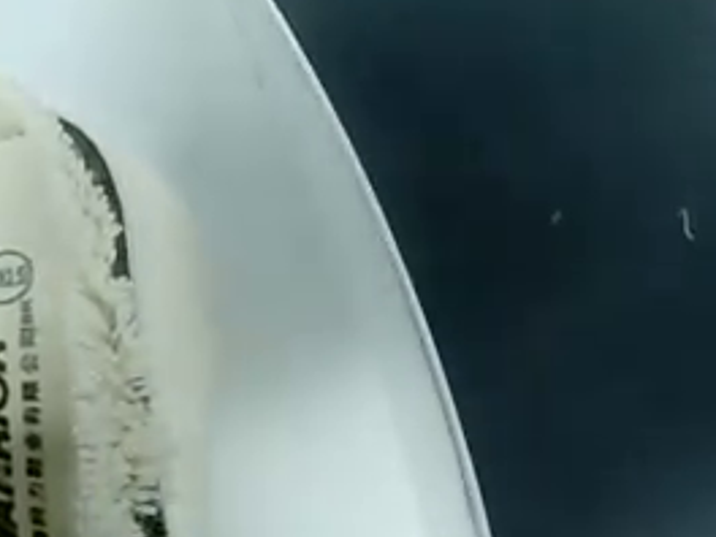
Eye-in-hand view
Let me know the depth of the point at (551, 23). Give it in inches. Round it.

11 inches

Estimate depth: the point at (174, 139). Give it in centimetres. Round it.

27 centimetres

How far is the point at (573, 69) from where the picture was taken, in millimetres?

281 millimetres

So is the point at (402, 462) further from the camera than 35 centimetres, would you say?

No

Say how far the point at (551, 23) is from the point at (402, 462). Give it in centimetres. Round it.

25 centimetres

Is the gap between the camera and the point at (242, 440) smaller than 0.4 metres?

Yes

